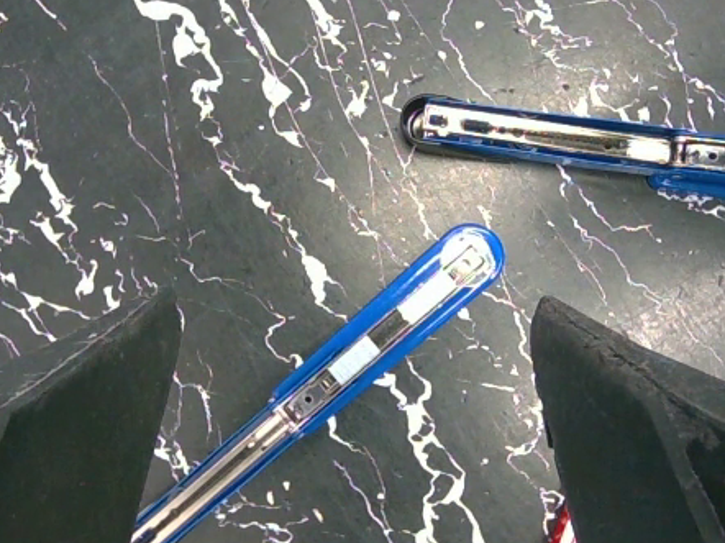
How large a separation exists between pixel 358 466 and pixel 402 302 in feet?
0.327

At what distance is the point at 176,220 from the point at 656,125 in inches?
10.51

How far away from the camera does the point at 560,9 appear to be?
0.351m

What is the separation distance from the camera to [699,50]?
0.345m

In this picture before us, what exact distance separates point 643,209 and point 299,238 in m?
0.191

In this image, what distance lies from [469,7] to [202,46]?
0.514 feet

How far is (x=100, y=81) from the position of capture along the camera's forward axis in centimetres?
37.5

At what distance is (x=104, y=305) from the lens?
1.240 feet

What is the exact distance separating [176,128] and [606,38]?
25.0cm

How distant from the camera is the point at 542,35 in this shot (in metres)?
0.352

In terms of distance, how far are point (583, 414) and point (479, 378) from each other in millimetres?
250

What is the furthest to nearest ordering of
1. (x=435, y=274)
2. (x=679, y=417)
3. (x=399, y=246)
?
(x=399, y=246) > (x=435, y=274) > (x=679, y=417)

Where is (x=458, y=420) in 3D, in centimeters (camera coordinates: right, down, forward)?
(5.3, 8.2, 36.2)

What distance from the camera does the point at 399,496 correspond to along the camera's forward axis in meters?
0.366

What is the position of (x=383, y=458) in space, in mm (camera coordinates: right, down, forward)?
(11, 104, 366)

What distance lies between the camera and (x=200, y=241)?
37.2 cm

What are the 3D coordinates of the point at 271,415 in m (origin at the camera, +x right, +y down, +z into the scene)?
(-0.049, 0.077, 0.350)

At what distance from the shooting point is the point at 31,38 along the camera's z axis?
1.240 ft

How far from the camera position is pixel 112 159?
375 mm

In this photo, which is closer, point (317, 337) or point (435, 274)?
point (435, 274)

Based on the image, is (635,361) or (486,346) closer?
(635,361)

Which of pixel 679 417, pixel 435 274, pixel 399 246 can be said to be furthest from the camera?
pixel 399 246
